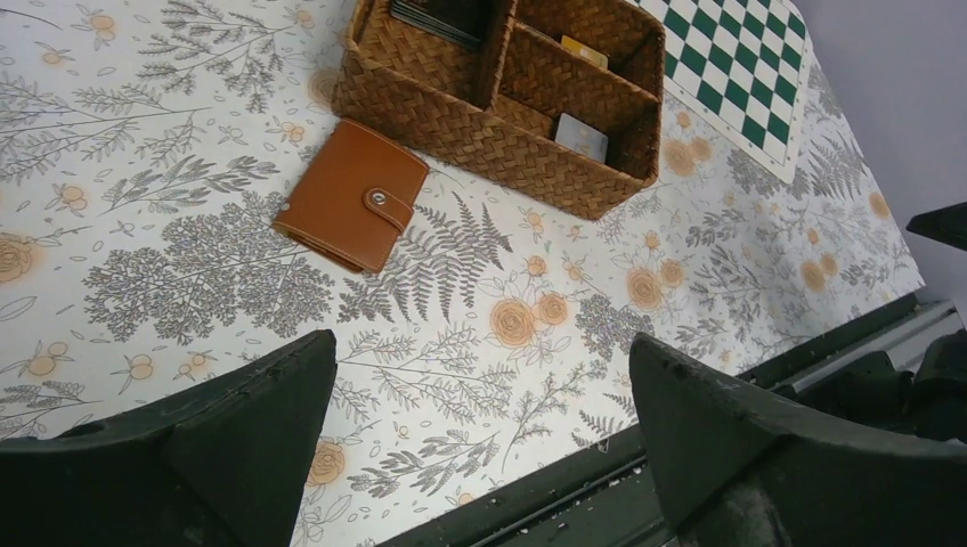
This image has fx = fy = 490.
the wallet at <343, 215> measured width: 81 mm
viewer distance to the woven brown basket at <411, 86>: 337 mm
spatial distance the wallet at <343, 215> to the woven brown basket at <411, 86>: 102 mm
